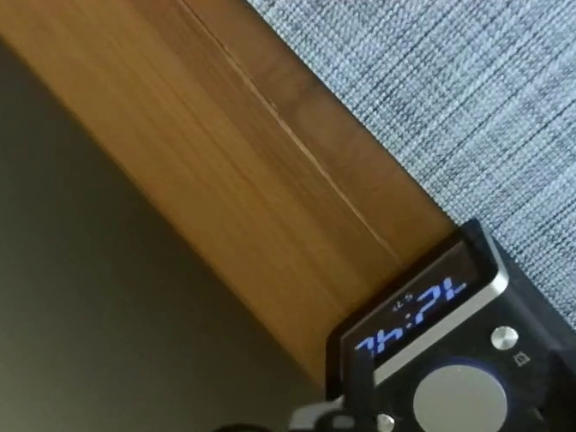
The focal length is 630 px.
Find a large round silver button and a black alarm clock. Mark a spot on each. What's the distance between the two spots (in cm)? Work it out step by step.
Large round silver button: at (460, 400), depth ≈ 26.0 cm
Black alarm clock: at (460, 327), depth ≈ 25.4 cm
Gap across the image ≈ 3.0 cm
Depth gap = 26.0 - 25.4 = 0.6 cm
Distance = √(gap across the image² + depth gap²) = √(3.0² + 0.6²) = 3.1 cm
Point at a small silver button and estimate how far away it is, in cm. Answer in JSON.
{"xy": [502, 338], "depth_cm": 25.1}
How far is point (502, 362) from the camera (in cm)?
25.5
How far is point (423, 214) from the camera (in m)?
0.306
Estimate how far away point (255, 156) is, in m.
0.309
